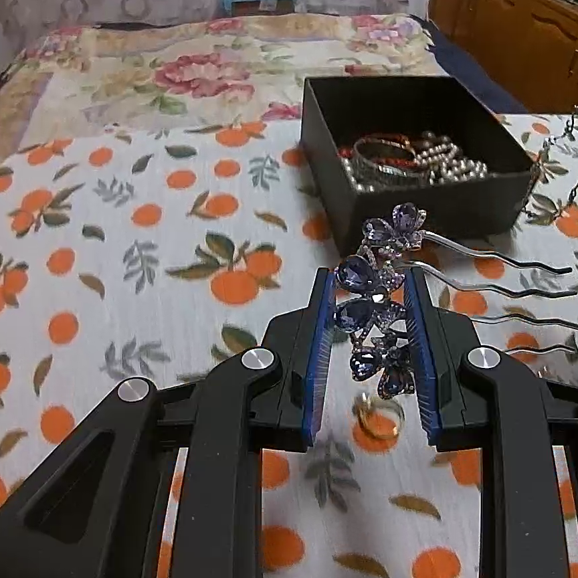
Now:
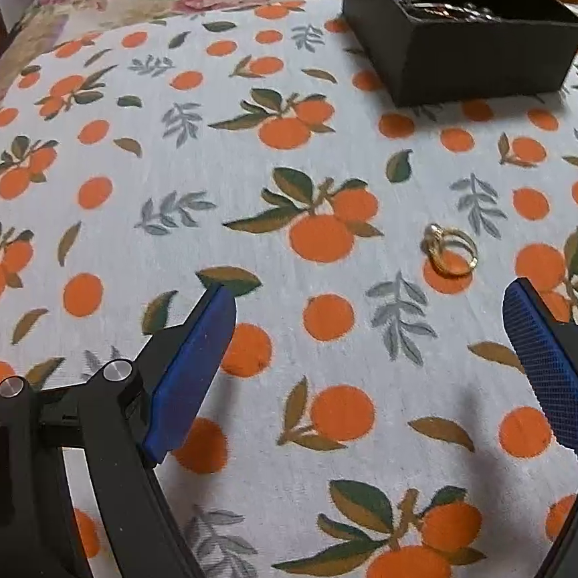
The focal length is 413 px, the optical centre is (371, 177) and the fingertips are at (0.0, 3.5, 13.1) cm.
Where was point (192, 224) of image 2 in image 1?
[150, 374]
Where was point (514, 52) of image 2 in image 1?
[461, 207]
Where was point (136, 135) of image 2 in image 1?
[99, 273]
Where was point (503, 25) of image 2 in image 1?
[447, 185]
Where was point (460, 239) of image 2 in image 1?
[389, 404]
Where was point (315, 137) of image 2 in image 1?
[262, 293]
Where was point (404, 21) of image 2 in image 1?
[348, 187]
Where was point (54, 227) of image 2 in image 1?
[28, 356]
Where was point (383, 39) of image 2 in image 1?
[332, 188]
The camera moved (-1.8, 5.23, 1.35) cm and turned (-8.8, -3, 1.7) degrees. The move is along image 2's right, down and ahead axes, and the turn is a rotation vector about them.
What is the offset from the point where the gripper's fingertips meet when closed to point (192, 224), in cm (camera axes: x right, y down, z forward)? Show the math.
Same point in image 1: (150, 374)
Lens distortion: too large to triangulate
Depth by eye: about 17.0 cm
Right of the camera: about -7.9 cm
Down from the camera: about 2.1 cm
Offset = (right, down, depth) - fingertips = (-7.9, 2.1, 17.0) - (0.0, 3.5, 13.1) = (-7.9, -1.4, 3.9) cm
Between the fingers? no
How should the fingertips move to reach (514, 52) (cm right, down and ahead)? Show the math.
Same point in image 1: (461, 207)
Lens distortion: too large to triangulate
Depth by eye: about 22.5 cm
Right of the camera: about 8.5 cm
Down from the camera: about -7.4 cm
Offset = (right, down, depth) - fingertips = (8.5, -7.4, 22.5) - (0.0, 3.5, 13.1) = (8.5, -10.9, 9.4) cm
Between the fingers? no
